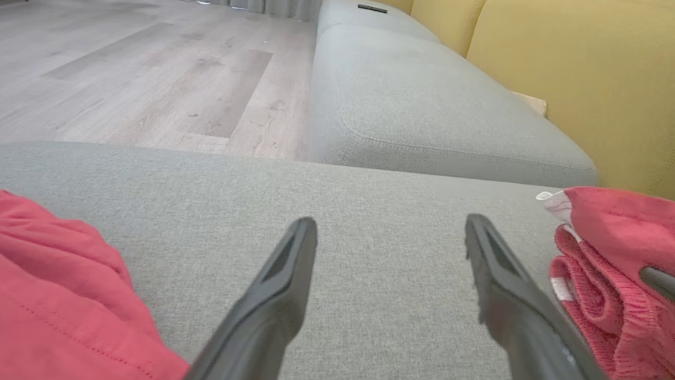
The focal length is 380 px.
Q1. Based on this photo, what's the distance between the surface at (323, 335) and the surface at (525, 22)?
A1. 126.6 centimetres

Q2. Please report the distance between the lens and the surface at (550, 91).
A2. 96.3 centimetres

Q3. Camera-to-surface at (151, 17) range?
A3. 259.3 centimetres

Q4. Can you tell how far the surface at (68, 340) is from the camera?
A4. 17.3 centimetres

